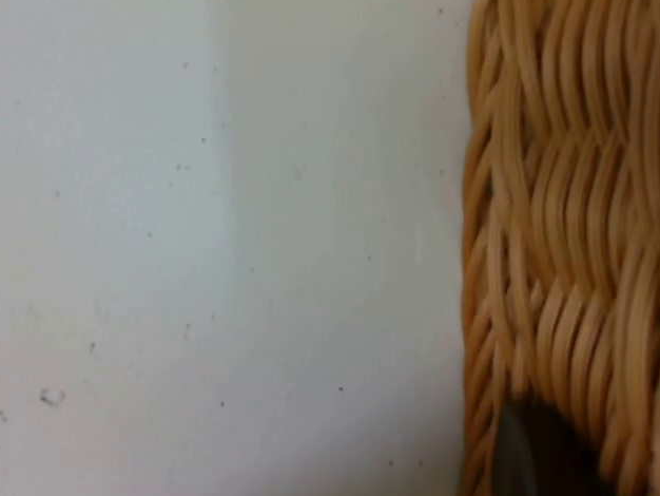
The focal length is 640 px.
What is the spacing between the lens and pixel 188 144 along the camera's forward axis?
0.341ft

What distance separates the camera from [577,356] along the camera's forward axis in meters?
0.102

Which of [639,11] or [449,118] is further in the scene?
[449,118]

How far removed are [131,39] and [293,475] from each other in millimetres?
80

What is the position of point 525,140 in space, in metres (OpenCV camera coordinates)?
(0.034, -0.018, 0.112)

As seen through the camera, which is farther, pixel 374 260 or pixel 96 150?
pixel 374 260

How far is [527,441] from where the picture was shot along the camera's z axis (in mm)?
97

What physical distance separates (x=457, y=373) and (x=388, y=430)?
0.019 meters

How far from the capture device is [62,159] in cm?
9.5

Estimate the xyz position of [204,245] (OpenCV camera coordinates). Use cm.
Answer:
(-2.1, 0.0, 10.7)

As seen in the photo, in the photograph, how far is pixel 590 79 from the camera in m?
0.099

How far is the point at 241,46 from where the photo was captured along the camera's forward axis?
10.5cm

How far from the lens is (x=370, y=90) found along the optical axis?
11.9cm

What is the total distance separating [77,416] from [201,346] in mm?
21

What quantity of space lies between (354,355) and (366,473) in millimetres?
24

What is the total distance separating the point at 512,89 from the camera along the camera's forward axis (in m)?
0.112

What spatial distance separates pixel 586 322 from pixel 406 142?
47 mm

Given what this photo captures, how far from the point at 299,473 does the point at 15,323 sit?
0.057 meters

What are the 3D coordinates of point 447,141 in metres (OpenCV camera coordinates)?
(0.023, -0.021, 0.127)

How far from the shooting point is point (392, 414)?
5.14 inches
